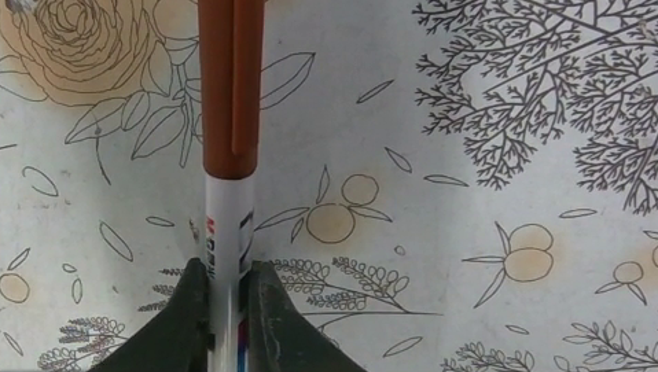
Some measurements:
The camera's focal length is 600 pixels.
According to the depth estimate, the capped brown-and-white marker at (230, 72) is 10 centimeters from the camera.
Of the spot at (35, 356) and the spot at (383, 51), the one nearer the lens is the spot at (383, 51).
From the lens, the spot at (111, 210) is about 15 centimeters away.
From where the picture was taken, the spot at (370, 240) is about 15 centimeters away.
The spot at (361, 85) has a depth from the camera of 14 centimeters.
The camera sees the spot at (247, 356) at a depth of 14 centimeters.
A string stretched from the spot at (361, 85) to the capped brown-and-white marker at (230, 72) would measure 4 centimeters.
